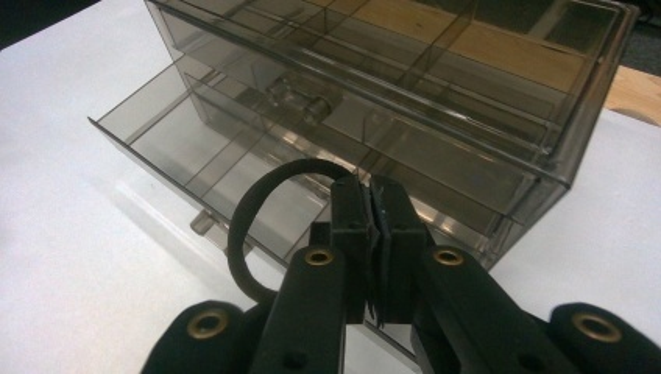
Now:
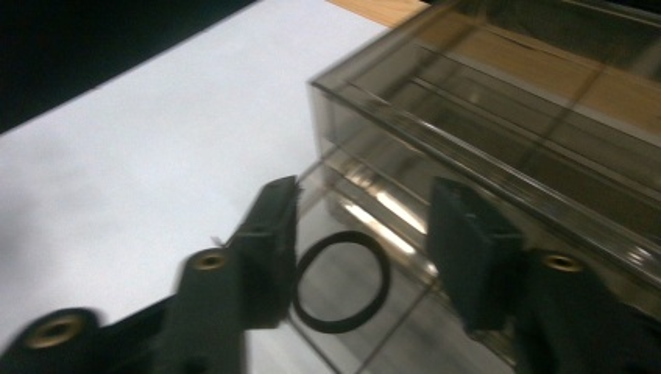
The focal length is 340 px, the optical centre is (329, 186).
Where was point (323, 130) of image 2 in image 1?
[168, 39]
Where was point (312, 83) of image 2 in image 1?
[147, 0]
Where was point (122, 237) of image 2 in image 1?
[31, 159]
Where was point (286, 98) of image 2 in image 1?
hidden
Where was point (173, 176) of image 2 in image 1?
[77, 112]
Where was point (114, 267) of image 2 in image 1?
[24, 180]
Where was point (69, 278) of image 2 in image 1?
out of view
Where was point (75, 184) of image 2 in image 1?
out of view
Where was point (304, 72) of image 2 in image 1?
hidden
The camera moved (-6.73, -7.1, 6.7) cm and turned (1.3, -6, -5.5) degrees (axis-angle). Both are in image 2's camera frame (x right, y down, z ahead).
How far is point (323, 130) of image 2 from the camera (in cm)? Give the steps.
Match in image 1: (168, 39)
Lens distortion: small
Without the rotation = (168, 39) rotated by (-1.3, 6, 5.5) degrees = (224, 41)
Disparity in x = 224 − 323 = -99 px
Pixels from centre = 224 − 329 = -105 px
Depth = (focal length × move right − pixels from centre × move ahead) ÷ disparity = (340 × (-6.73) − (-105) × 6.7) ÷ (-99) = (-2288.2 − (-703.5)) ÷ (-99) = -1584.7 ÷ (-99) = 16.0 cm
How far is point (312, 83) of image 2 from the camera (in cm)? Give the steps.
Match in image 1: (147, 0)
Lens distortion: small
Without the rotation = (147, 0) rotated by (-1.3, 6, 5.5) degrees = (209, 4)
Disparity in x = 209 − 312 = -103 px
Pixels from centre = 209 − 329 = -120 px
Depth = (focal length × move right − pixels from centre × move ahead) ÷ disparity = (340 × (-6.73) − (-120) × 6.7) ÷ (-103) = (-2288.2 − (-804)) ÷ (-103) = -1484.2 ÷ (-103) = 14.4 cm
